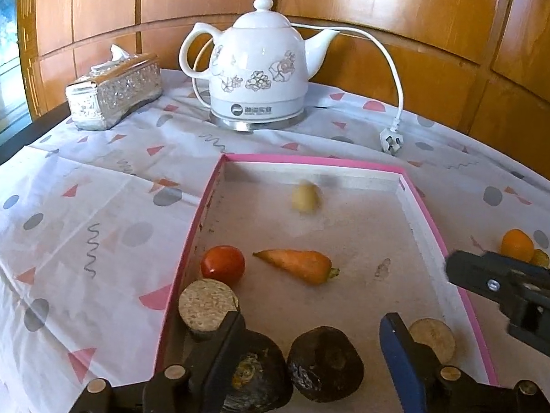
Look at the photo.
Operator: Which edge should a side-to-side scan start from, right or left, if the carrot near x=297, y=265 is meant to come after the orange fruit near x=517, y=244?
Robot: right
Operator: To bring the camera into contact with one of the white electric kettle near x=258, y=66 or the carrot near x=297, y=265, which needs less travel?
Robot: the carrot
Operator: If the photo were rotated 180 degrees, would the orange fruit near x=517, y=244 be to the right or left of the carrot near x=297, y=265?
Robot: left
Operator: Would turning the camera to the right make the silver tissue box near x=114, y=89 drift toward the edge of the frame?
Robot: yes
